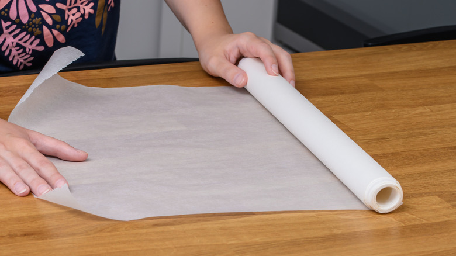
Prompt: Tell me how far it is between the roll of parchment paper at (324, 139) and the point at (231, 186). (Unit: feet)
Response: I'd say 0.6 feet.

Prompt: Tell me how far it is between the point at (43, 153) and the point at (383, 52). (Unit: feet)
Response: I'd say 2.5 feet.

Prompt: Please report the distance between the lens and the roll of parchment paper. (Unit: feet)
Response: About 4.1 feet from the camera.

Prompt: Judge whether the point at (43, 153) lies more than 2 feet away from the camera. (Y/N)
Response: Y

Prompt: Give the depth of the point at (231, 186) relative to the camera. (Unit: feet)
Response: It's about 3.9 feet away.

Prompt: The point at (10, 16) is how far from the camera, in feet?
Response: Somewhere near 5.0 feet.

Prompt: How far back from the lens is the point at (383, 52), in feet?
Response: Depth: 5.6 feet.

